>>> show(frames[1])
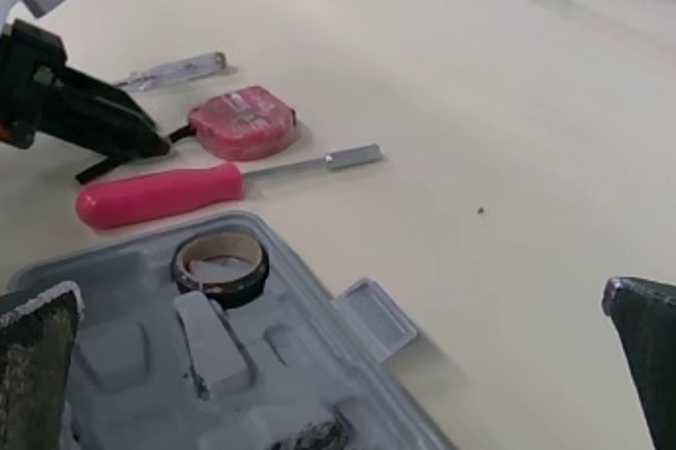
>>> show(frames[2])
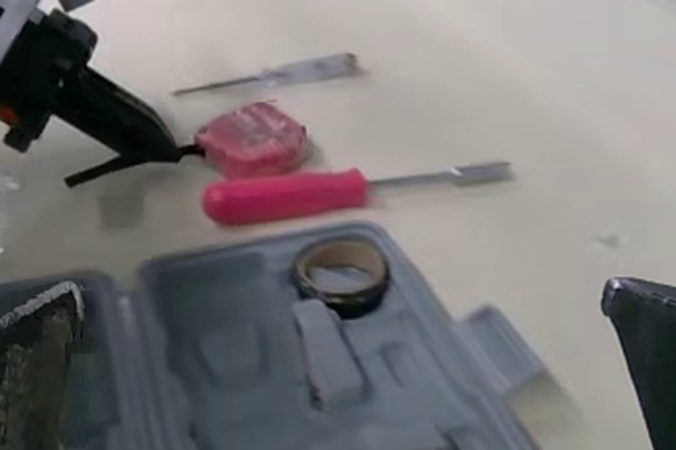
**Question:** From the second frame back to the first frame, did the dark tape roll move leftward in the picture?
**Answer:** yes

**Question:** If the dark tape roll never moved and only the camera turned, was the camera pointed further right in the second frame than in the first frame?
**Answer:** no

